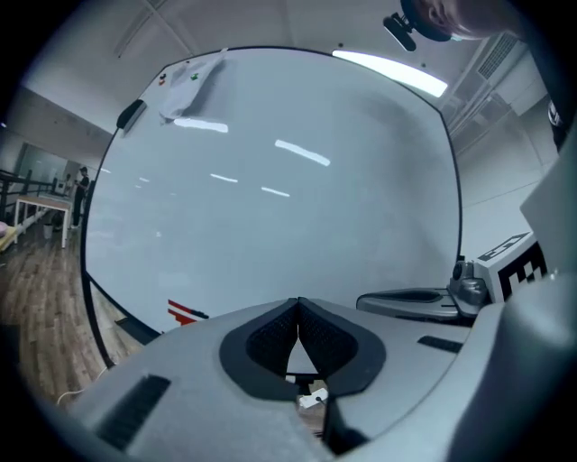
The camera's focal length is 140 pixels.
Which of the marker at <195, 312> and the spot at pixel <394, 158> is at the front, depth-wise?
the marker at <195, 312>
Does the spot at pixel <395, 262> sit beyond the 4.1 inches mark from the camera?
yes
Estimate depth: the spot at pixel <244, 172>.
roughly 8.6 inches
